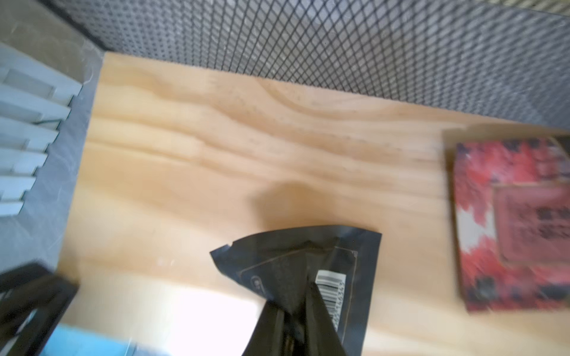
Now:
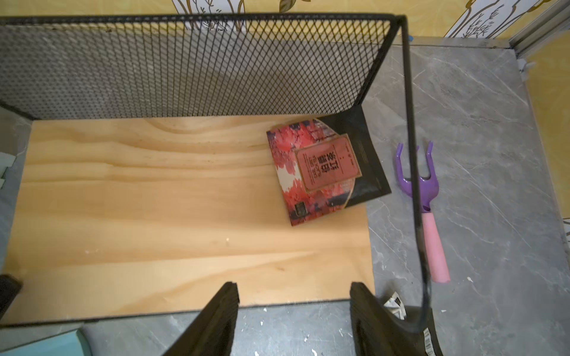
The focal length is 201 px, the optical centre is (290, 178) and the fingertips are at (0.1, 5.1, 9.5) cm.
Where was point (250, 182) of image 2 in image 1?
[406, 220]
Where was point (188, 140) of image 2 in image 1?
[318, 127]
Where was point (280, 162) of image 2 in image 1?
[465, 201]
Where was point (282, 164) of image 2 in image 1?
[467, 204]
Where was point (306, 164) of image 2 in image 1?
[509, 214]
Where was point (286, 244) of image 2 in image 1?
[449, 335]
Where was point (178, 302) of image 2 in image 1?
out of view
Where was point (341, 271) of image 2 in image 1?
out of view
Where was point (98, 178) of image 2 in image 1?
[182, 157]
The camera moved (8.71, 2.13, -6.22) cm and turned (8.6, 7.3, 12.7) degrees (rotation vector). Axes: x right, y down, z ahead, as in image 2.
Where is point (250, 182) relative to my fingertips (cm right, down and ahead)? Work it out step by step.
In image 1: (406, 220)
Lens distortion: small
Without the rotation = (406, 220) rotated by (-8.6, -7.3, -12.7) degrees = (387, 225)
Shift in x = 387 − 250 = 137 px
Pixels from centre = 387 − 290 = 97 px
Depth = (focal length × move right − pixels from centre × move ahead) ÷ shift = (201 × 8.71 − 97 × (-6.22)) ÷ 137 = (1750.71 − (-603.34)) ÷ 137 = 2354.05 ÷ 137 = 17.2 cm
Right of the camera = (x − centre x) × depth ÷ focal length = (250 − 290) × 17.2 ÷ 201 = -3.4 cm
Down from the camera = (y − centre y) × depth ÷ focal length = (182 − 178) × 17.2 ÷ 201 = 0.3 cm
Offset = (right, down, depth) − fingertips = (-3.4, 0.3, 17.2) − (0.1, 5.1, 9.5) = (-3.5, -4.8, 7.7) cm
Between the fingers? no
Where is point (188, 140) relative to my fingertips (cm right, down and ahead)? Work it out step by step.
In image 1: (318, 127)
Lens distortion: small
Without the rotation = (318, 127) rotated by (-8.6, -7.3, -12.7) degrees = (284, 156)
Shift in x = 284 − 188 = 96 px
Pixels from centre = 284 − 290 = -6 px
Depth = (focal length × move right − pixels from centre × move ahead) ÷ shift = (201 × 8.71 − (-6) × (-6.22)) ÷ 96 = (1750.71 − 37.32) ÷ 96 = 1713.39 ÷ 96 = 17.8 cm
Right of the camera ≈ -9.1 cm
Down from the camera ≈ -3.2 cm
Offset = (right, down, depth) − fingertips = (-9.1, -3.2, 17.8) − (0.1, 5.1, 9.5) = (-9.2, -8.3, 8.3) cm
Between the fingers? no
